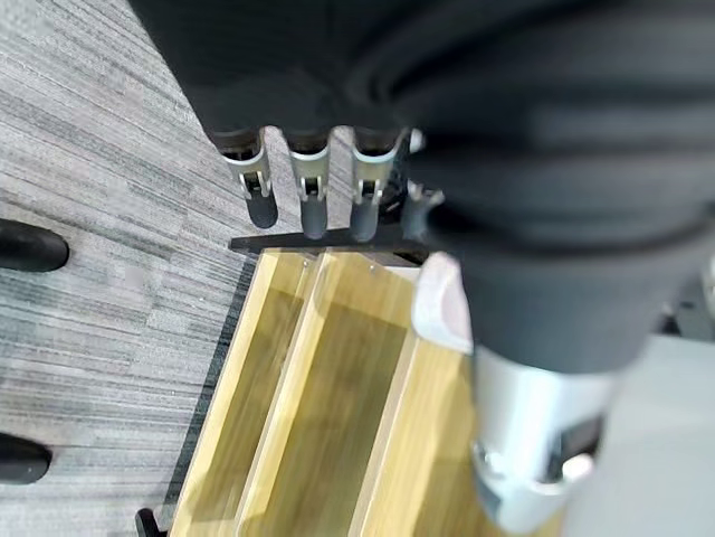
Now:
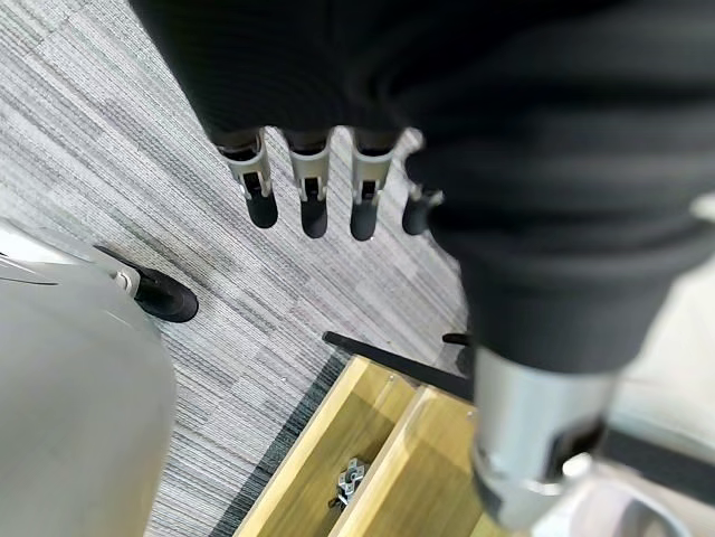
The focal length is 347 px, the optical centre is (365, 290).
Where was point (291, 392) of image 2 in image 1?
[213, 309]
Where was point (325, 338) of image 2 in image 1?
[231, 246]
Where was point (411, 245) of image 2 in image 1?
hidden
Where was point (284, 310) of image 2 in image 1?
[175, 228]
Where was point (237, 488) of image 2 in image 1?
[191, 410]
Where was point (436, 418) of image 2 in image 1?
[341, 279]
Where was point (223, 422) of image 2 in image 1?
[152, 357]
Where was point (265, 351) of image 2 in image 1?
[170, 277]
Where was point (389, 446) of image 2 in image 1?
[303, 316]
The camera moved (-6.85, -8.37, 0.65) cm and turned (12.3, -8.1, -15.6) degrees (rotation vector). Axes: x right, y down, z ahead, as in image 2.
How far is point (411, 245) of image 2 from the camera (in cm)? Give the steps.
Same point in image 1: hidden, so can't triangulate
Depth by eye ≈ 79.6 cm
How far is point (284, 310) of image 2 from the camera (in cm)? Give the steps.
Same point in image 1: (175, 228)
Lens distortion: small
Corrected for the turn = (175, 228) rotated by (-12.3, 8.1, 15.6) degrees = (250, 266)
Parallax in y = 266 - 310 = -44 px
Pixels from centre = 266 - 290 = -24 px
Depth = (focal length × move down - pixels from centre × move ahead) / parallax = (347 × (-8.37) - (-24) × 0.65) / (-44) = (-2904.39 - (-15.6)) / (-44) = -2888.79 / (-44) = 65.7 cm
